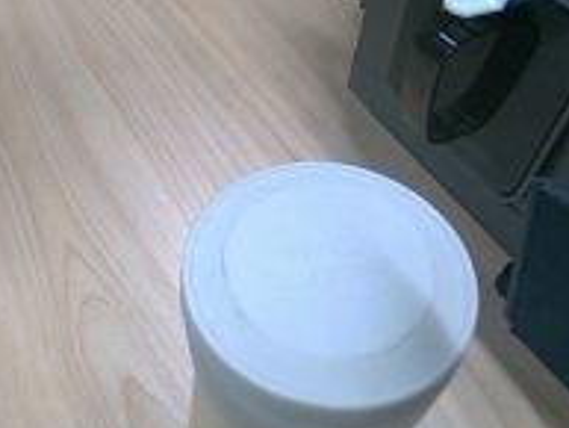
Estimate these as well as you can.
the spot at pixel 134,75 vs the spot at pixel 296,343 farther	spot at pixel 134,75
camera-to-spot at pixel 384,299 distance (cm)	14.9
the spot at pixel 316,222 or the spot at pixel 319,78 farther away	spot at pixel 319,78
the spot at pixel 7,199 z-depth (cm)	32.7
